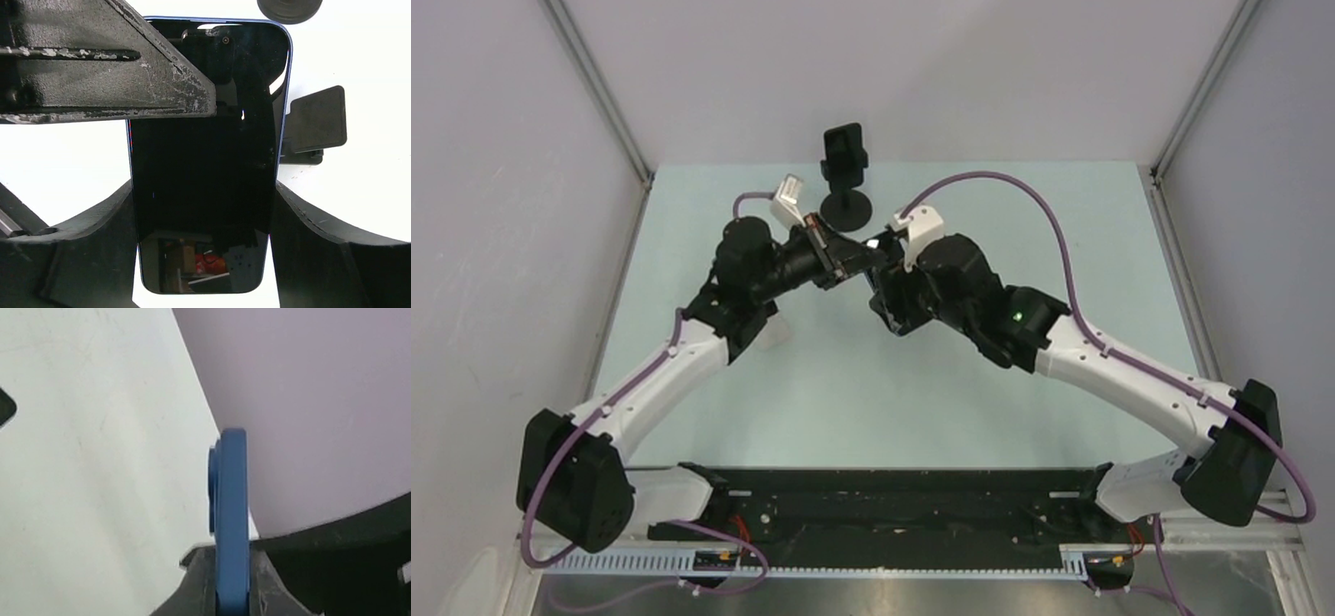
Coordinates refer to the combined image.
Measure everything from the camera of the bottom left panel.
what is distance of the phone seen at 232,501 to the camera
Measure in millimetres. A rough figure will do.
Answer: 110 millimeters.
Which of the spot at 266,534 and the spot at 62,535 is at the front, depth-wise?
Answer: The spot at 62,535.
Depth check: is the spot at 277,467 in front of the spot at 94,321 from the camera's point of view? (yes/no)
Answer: No.
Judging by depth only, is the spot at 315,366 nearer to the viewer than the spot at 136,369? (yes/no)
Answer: No.
